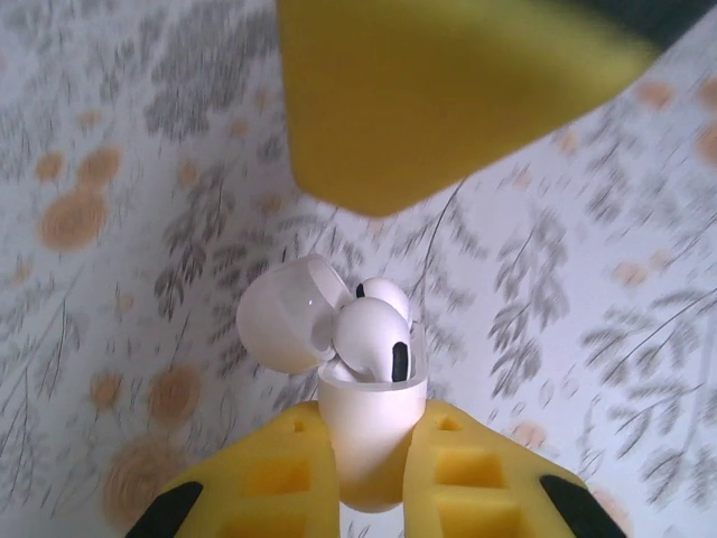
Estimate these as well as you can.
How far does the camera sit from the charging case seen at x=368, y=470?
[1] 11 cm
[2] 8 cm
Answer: 2
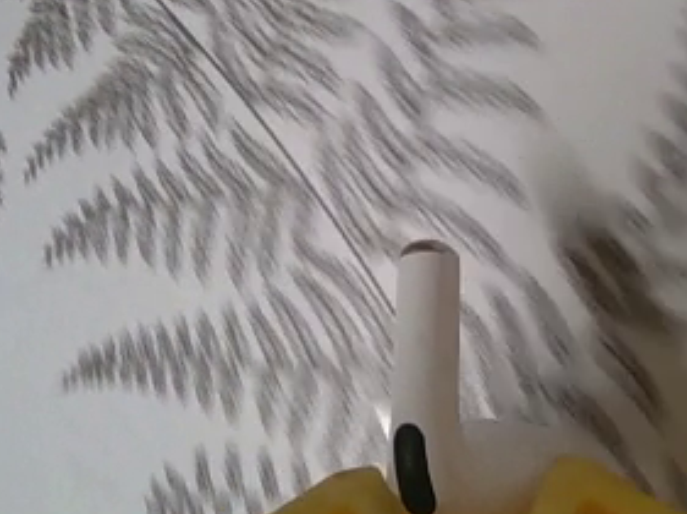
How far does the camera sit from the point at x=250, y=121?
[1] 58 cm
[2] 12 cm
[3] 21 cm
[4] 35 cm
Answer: 2
